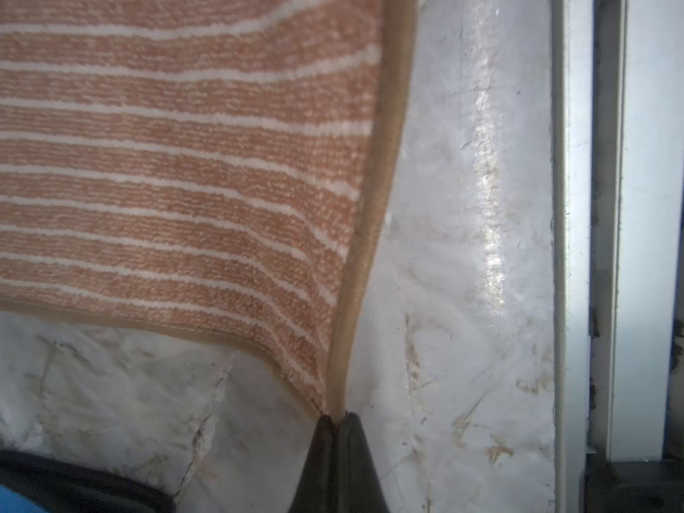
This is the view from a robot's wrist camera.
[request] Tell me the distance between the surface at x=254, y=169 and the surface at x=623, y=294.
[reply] 0.152 m
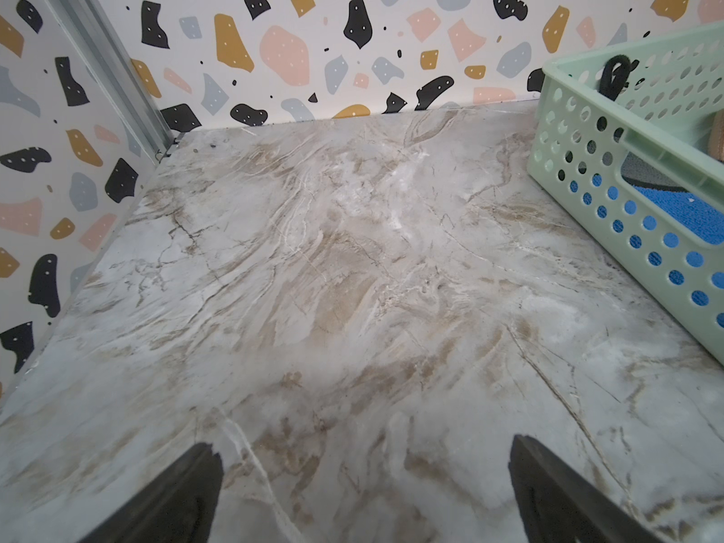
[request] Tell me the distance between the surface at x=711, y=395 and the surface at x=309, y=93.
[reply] 0.442 m
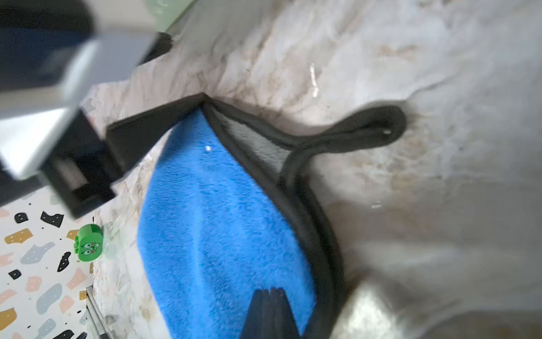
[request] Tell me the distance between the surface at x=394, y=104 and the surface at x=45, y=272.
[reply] 0.770 m
